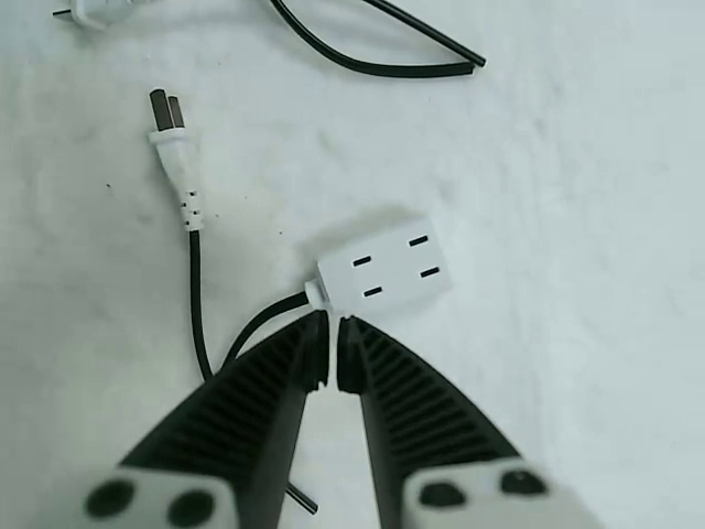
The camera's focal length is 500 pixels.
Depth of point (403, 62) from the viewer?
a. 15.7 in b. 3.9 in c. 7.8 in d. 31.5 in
c. 7.8 in
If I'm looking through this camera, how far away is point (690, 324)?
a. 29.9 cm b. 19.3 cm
b. 19.3 cm
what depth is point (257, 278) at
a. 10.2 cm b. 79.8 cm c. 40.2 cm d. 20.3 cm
d. 20.3 cm
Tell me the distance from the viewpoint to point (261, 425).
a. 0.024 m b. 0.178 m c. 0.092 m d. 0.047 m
c. 0.092 m
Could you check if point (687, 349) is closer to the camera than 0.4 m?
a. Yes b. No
a. Yes
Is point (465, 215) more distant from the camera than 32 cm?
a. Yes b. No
b. No
